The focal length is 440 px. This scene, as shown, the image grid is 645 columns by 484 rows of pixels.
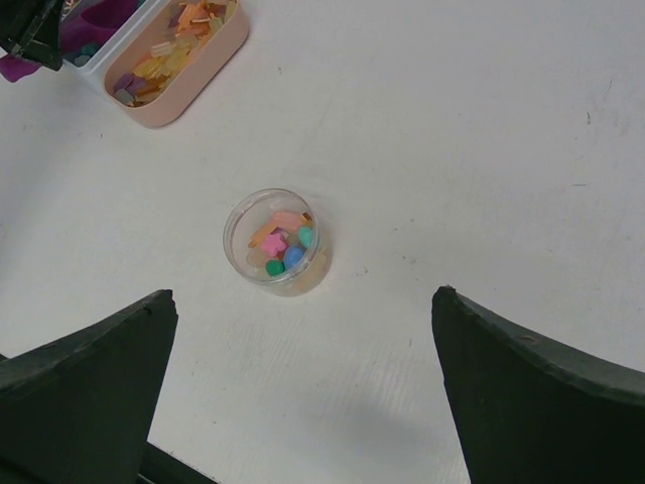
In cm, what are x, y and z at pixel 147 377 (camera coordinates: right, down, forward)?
(-4.9, 3.8, 11.9)

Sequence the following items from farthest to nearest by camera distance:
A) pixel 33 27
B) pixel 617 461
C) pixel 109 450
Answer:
1. pixel 33 27
2. pixel 109 450
3. pixel 617 461

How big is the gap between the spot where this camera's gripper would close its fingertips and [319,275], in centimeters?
24.0

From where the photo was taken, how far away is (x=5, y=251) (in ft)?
1.632

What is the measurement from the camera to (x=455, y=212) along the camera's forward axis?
1.292ft

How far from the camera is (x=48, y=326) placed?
44.7 cm

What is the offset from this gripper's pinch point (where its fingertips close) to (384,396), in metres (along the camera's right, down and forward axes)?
(0.057, 0.105, 0.201)

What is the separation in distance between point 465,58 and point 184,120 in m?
0.316

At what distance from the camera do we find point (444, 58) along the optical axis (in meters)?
0.458

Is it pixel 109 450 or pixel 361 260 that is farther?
pixel 361 260

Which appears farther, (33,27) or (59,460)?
(33,27)

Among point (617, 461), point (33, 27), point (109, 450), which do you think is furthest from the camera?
point (33, 27)

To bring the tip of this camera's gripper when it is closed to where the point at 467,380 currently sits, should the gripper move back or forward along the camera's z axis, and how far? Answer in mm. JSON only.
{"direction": "back", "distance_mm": 32}

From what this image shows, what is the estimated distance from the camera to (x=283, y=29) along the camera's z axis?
0.524 meters

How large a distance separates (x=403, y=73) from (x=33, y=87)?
1.679 ft

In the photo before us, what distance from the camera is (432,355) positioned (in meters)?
0.354

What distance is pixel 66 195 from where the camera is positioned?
0.508 m

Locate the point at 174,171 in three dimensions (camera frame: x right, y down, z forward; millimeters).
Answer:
(-167, -79, 483)

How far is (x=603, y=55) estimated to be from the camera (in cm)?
41.8

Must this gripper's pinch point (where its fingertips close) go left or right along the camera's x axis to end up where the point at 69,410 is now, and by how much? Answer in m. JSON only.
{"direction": "left", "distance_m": 0.041}

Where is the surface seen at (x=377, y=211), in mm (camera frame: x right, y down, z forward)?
(51, -29, 411)

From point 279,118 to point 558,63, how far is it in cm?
28.1

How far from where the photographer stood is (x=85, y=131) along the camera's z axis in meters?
0.539

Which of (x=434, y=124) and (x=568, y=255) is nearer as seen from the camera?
(x=568, y=255)

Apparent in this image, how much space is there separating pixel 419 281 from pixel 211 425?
21.9 cm

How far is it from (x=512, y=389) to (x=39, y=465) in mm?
90

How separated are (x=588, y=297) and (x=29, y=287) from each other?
54.9 centimetres
